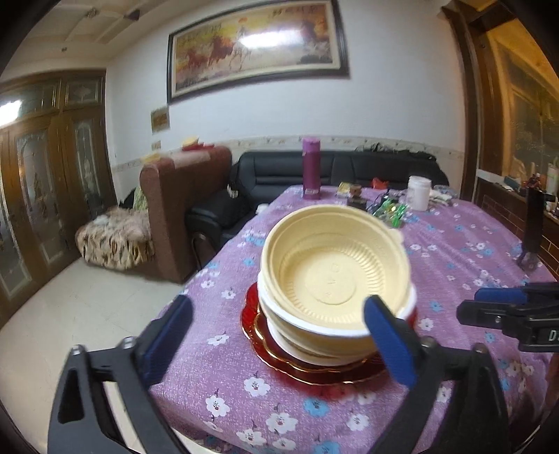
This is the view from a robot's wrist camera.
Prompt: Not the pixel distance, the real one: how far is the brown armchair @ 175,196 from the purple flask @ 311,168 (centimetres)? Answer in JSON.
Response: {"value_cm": 99.1}

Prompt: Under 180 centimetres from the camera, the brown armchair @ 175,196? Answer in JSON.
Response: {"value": true}

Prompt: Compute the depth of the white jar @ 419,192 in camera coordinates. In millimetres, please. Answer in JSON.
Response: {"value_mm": 591}

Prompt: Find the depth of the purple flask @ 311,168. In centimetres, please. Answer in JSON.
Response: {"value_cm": 70.0}

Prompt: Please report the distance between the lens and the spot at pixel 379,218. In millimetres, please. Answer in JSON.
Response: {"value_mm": 551}

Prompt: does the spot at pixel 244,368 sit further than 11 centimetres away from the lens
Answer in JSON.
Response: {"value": true}

